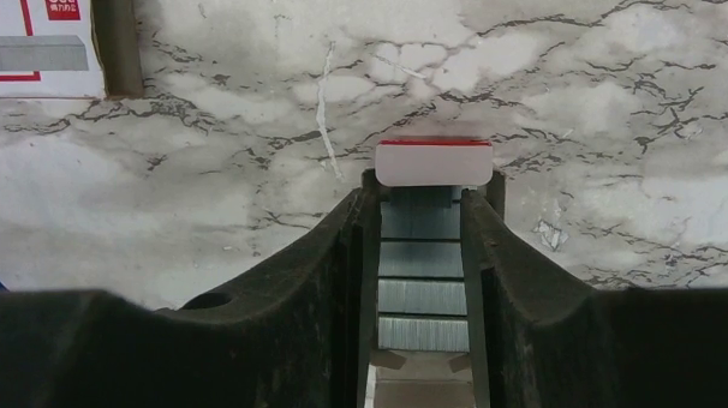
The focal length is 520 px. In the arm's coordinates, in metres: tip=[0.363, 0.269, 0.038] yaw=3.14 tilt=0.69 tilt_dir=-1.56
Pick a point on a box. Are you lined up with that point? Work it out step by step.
Box: pixel (28, 24)
Going straight down, the gripper lands at: (420, 192)
Error right in the image ~ -0.107 m
Error up in the image ~ 0.051 m
Image right, in the arm's axes = (cos(yaw), sin(yaw)) = (cos(3.14), sin(3.14)) = (-1.000, 0.002)
Image up, in the arm's axes = (-sin(yaw), cos(yaw)) = (-0.002, -1.000)
Move = error right * image right + error up * image up = -0.107 * (-1.000, 0.002) + 0.051 * (-0.002, -1.000) = (0.107, -0.051) m
Goal = tip + move = (0.363, 0.269) + (0.107, -0.051) = (0.470, 0.218) m
Length of the move = sqrt(0.107**2 + (-0.051)**2) = 0.119 m
Lined up (within 0.02 m)? 0.119 >= 0.02, so no
